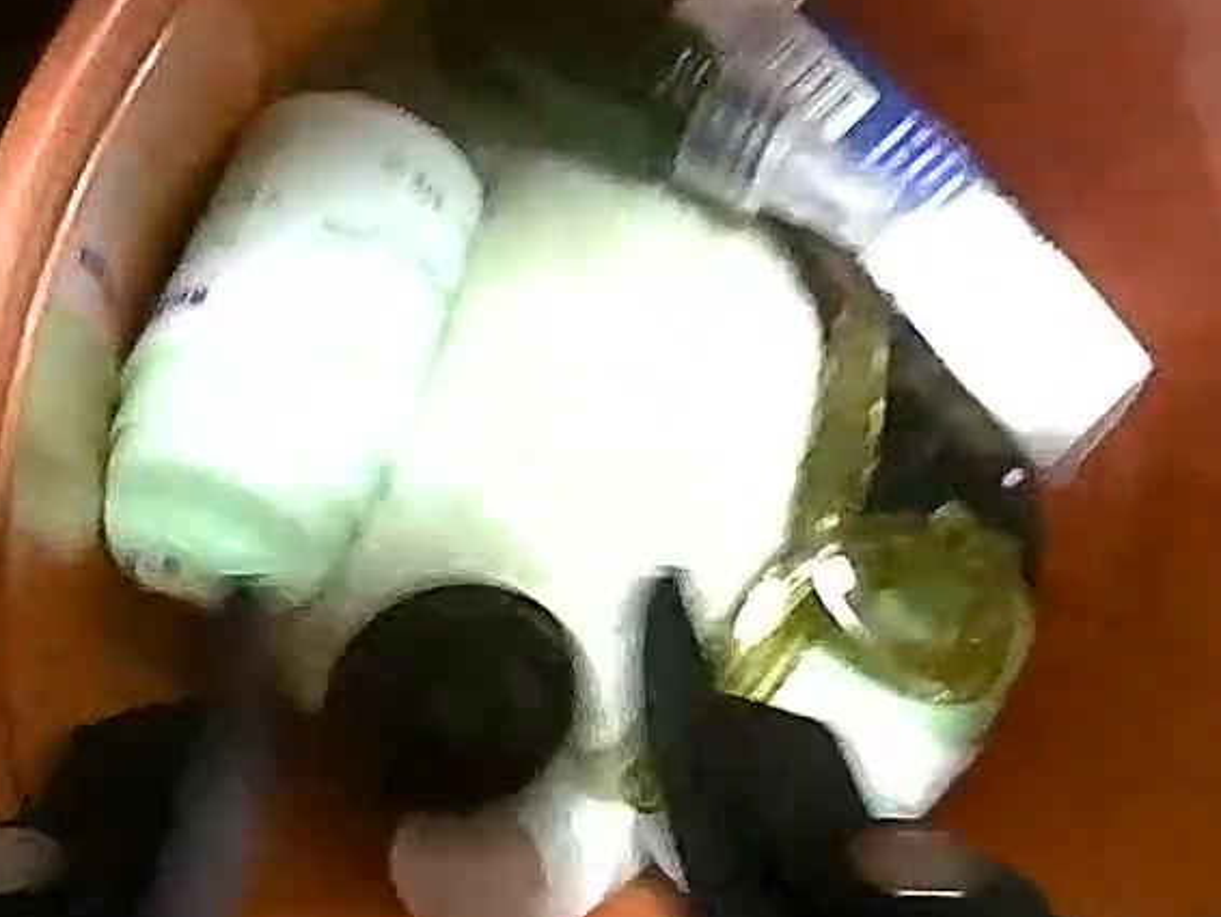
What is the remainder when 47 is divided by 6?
The remainder is 5.
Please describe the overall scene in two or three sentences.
The view looks down into a reddish-orange container holding several pale and translucent items. Strong light washes out the white surfaces in the middle, while the edges of the scene are darker. Black gripper fingers reach in from the bottom of the view.
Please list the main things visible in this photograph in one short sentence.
A reddish-orange container, a pale rounded cylindrical item, a large bright white item, a white and blue item with a clear ribbed part, a translucent yellow-green item, a dark round object and black gripper fingers are visible.
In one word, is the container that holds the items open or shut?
Open
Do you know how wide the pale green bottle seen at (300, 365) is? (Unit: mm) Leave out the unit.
44
